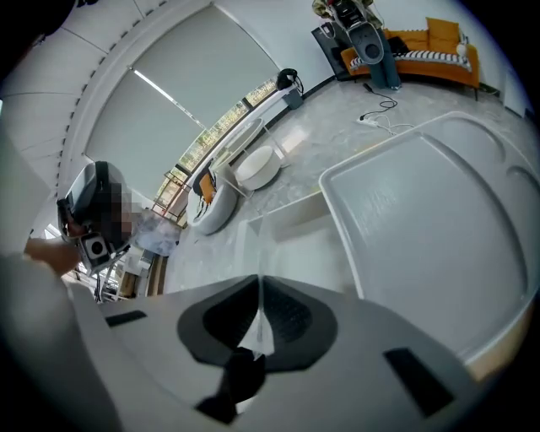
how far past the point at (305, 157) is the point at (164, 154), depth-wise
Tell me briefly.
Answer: I'd say 0.8 m.
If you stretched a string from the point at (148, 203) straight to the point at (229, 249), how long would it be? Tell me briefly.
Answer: Looks like 2.5 m.
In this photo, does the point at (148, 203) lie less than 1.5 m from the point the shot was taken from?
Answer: no
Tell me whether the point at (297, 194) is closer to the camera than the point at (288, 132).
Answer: yes
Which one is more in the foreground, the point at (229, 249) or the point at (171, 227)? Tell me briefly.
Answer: The point at (229, 249) sits closer.
